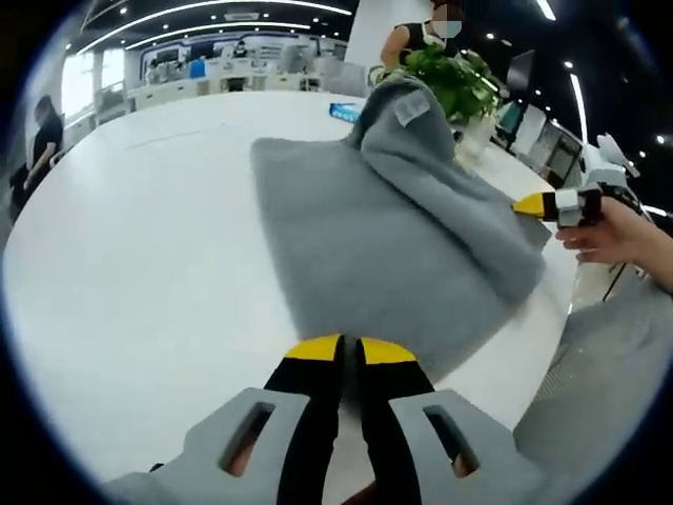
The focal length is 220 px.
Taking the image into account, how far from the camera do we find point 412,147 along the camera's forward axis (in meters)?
0.243

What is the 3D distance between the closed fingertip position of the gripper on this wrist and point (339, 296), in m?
0.022

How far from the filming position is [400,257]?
16.6 cm

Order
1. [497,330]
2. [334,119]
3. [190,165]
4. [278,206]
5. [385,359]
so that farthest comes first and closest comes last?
[334,119]
[190,165]
[278,206]
[497,330]
[385,359]

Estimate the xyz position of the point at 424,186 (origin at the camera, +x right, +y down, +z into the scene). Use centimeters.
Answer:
(8.2, -6.1, 22.0)

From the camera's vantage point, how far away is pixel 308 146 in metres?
0.286

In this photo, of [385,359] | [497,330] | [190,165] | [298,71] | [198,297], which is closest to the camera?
[385,359]

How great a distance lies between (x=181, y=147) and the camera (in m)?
0.268

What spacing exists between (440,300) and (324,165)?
192 millimetres

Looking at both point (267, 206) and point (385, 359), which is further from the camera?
point (267, 206)

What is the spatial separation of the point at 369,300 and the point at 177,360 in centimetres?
12.6

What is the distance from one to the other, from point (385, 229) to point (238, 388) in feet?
0.516

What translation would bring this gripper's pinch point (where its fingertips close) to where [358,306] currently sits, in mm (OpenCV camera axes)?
(10, -13, 9)

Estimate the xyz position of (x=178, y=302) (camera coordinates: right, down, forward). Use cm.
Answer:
(-11.0, 3.8, 11.3)

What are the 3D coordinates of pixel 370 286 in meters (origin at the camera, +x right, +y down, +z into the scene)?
(0.016, 0.027, 0.144)

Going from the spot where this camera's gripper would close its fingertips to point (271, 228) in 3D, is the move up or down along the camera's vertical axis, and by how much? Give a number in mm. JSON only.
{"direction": "up", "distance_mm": 63}

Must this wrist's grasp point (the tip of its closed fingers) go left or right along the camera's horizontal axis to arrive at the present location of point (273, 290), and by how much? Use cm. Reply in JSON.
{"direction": "left", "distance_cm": 4.4}

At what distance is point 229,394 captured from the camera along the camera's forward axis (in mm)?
85

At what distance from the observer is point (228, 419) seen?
4.5 centimetres

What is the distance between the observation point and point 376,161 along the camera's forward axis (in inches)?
9.93

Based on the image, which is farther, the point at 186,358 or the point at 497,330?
the point at 497,330

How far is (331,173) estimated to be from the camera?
0.239m

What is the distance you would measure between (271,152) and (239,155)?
0.051 meters

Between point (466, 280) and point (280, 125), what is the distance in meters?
0.418

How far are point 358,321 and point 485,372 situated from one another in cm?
10.3

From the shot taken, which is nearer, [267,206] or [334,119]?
[267,206]

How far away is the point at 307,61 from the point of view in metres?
2.457
